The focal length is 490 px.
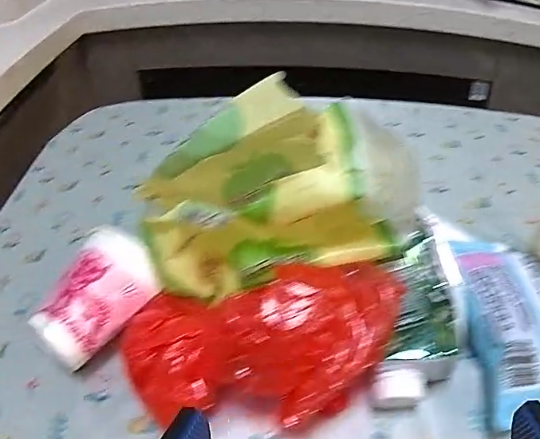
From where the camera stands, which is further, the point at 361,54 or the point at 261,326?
the point at 361,54

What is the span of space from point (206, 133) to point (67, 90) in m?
0.568

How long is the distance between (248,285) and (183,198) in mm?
61

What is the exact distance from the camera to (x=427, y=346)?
0.240 meters

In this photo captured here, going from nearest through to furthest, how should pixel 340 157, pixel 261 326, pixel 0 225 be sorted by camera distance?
pixel 261 326, pixel 340 157, pixel 0 225

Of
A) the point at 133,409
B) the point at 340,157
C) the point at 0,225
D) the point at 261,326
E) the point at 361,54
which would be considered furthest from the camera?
the point at 361,54

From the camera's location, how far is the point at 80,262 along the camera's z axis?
0.306 m

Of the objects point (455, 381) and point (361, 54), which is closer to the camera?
point (455, 381)

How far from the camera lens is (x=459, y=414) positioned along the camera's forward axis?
251mm

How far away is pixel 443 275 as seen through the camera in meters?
0.278

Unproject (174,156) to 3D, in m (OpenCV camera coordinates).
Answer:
(-0.054, -0.036, 0.270)

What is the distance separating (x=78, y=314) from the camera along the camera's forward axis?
27.7cm

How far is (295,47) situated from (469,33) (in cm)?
26.9

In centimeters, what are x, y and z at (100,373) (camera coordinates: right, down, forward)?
(-11.2, 9.5, 29.2)

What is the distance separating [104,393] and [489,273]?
0.252m

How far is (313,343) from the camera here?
0.222m

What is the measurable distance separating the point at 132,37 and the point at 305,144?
0.606m

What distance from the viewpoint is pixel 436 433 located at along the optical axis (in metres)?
0.244

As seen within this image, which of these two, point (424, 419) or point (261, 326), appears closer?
point (261, 326)

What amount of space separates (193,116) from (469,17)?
440 millimetres

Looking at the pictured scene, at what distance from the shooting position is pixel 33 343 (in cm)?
31.4

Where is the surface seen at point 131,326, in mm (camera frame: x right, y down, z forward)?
(-84, 60, 278)

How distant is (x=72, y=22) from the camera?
68.1 centimetres
